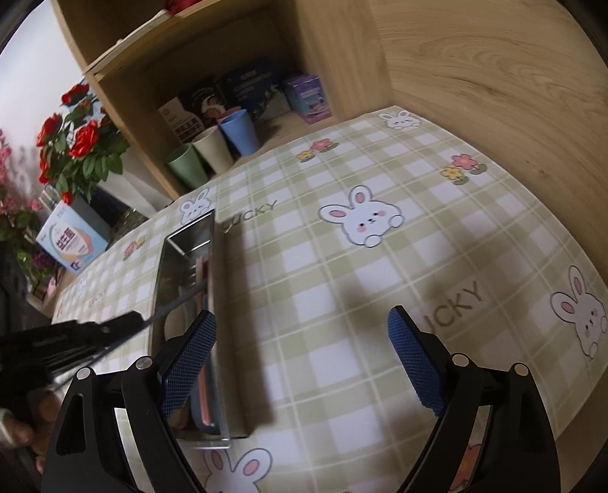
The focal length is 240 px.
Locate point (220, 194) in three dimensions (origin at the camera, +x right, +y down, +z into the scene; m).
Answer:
(-0.154, -0.096, 0.420)

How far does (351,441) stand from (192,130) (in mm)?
724

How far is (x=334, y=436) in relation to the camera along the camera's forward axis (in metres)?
0.139

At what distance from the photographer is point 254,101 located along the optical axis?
617 mm

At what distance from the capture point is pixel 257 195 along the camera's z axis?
1.224 feet

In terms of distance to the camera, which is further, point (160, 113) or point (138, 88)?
point (160, 113)

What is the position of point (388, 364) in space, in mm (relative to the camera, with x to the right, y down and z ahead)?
(66, 92, 165)

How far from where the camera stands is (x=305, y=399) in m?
0.166

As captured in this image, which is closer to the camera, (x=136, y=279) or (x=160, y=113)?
(x=136, y=279)

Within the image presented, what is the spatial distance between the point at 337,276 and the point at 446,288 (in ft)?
0.348

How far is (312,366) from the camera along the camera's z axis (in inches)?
7.22

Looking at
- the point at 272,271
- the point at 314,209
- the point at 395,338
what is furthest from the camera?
the point at 314,209

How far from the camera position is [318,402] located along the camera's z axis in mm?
162

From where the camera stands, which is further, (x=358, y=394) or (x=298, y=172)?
(x=298, y=172)

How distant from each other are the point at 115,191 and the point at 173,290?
1.166ft

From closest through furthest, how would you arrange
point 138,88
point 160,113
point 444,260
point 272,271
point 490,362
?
point 490,362
point 444,260
point 272,271
point 138,88
point 160,113

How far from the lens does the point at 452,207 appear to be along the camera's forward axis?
0.235m

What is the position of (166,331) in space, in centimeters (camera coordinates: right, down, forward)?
(-15.2, 9.4, 22.3)

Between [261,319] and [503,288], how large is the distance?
0.771 ft

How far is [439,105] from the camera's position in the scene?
319 millimetres

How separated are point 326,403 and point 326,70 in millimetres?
550

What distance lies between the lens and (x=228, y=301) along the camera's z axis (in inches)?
10.06
